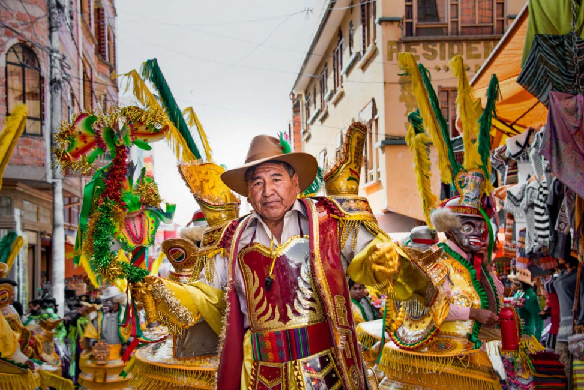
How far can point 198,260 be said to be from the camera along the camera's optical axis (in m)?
3.91

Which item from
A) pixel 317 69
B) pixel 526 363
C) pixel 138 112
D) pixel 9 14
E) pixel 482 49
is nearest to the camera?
pixel 138 112

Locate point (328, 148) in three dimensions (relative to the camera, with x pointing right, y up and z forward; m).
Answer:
(1.43, 1.84, 23.45)

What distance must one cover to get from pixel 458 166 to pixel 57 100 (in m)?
9.18

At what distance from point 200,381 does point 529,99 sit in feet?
20.5

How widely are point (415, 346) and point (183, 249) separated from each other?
7.60 ft

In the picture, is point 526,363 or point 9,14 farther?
point 9,14

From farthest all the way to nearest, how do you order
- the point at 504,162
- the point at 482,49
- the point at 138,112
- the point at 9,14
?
1. the point at 482,49
2. the point at 9,14
3. the point at 504,162
4. the point at 138,112

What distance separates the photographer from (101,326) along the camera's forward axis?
28.6ft

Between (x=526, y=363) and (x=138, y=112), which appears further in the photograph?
(x=526, y=363)

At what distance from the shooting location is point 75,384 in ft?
30.2

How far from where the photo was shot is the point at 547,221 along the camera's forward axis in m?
6.32

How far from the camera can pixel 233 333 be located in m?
3.30

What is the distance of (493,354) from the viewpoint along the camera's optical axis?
24.4ft

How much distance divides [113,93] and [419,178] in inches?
939

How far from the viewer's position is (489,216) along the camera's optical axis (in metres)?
6.02

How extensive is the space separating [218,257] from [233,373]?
27.4 inches

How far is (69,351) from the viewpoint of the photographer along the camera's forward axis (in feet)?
32.3

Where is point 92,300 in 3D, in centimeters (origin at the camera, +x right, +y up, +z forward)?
(-424, -223, 1255)

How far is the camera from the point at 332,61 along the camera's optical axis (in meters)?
22.8

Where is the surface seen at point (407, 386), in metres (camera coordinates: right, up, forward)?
(1.00, -1.66, 5.13)

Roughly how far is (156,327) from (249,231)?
10.2 feet

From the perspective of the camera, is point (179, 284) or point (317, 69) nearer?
point (179, 284)
